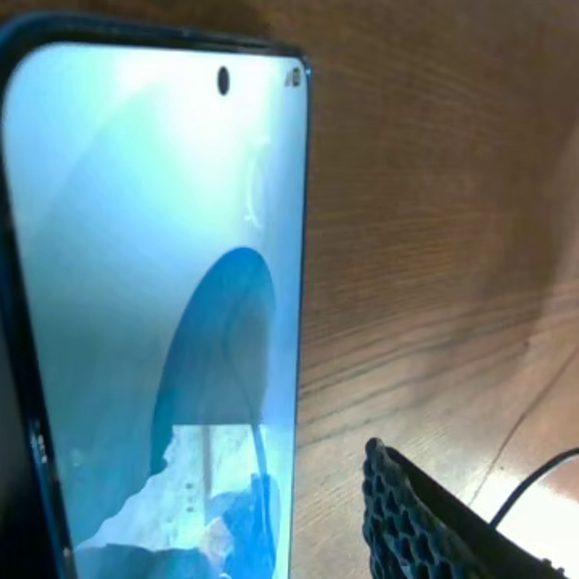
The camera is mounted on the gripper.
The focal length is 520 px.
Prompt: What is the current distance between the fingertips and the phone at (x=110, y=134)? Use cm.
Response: About 6.4 cm

